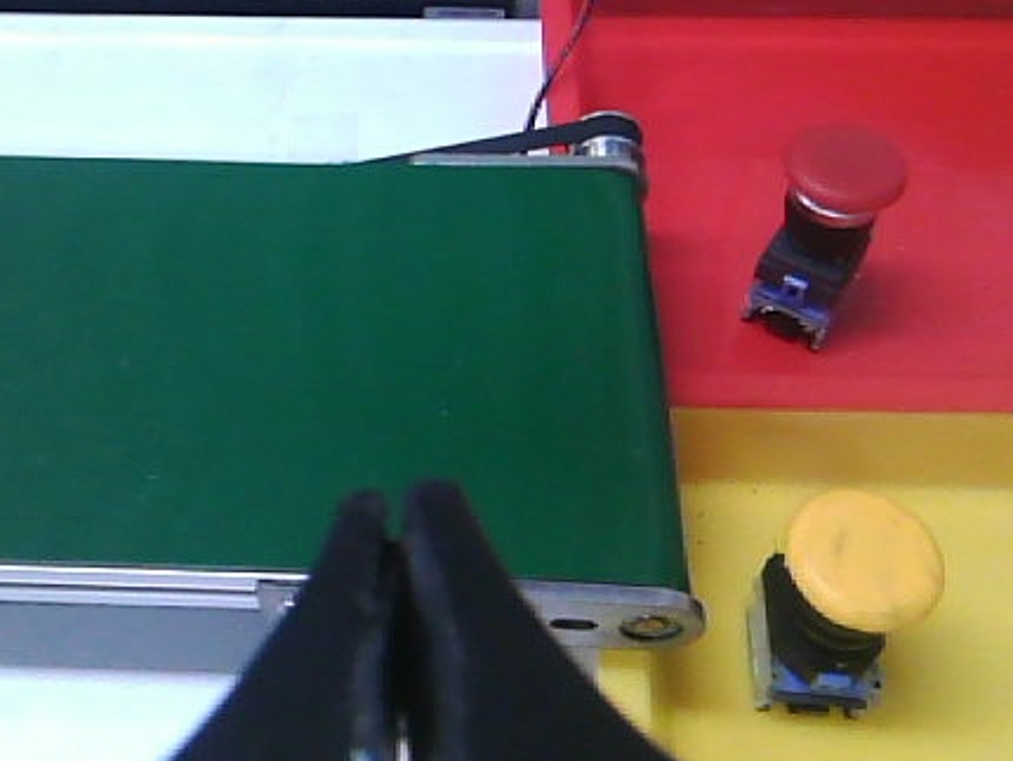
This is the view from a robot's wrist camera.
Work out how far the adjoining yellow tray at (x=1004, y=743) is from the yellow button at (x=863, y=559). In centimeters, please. 9.4 cm
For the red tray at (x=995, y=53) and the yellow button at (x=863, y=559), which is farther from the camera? The red tray
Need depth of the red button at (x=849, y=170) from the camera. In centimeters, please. 37.1 cm
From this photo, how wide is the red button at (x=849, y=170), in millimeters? 36 mm
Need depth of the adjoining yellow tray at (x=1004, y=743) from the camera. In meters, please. 0.333 m
